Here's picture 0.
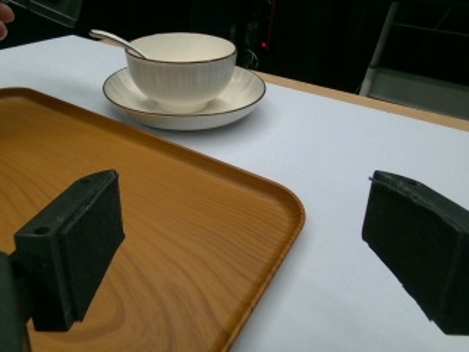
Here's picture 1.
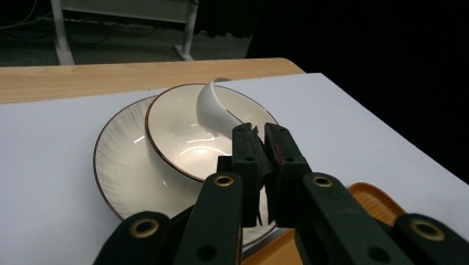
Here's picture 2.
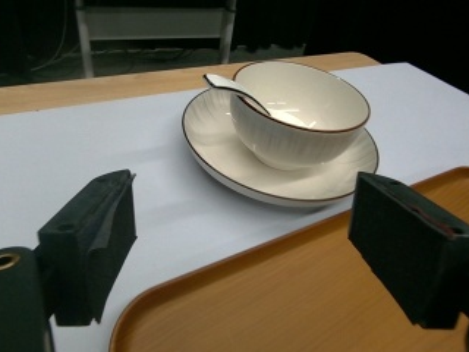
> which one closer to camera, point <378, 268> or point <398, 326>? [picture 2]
point <378, 268>
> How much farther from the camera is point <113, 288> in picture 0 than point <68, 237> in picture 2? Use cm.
11.9
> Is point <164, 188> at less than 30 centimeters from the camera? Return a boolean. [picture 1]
True
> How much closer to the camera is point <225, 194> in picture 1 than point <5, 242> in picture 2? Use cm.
14.6
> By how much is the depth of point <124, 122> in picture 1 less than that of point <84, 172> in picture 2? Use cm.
6.1
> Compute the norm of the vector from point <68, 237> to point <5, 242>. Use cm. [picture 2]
20.0
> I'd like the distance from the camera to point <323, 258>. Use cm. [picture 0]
21.6
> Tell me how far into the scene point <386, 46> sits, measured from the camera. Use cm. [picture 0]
160.3
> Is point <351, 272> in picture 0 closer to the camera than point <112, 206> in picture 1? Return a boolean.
False
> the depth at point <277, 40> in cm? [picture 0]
179.9
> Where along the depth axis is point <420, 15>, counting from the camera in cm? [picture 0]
150.5
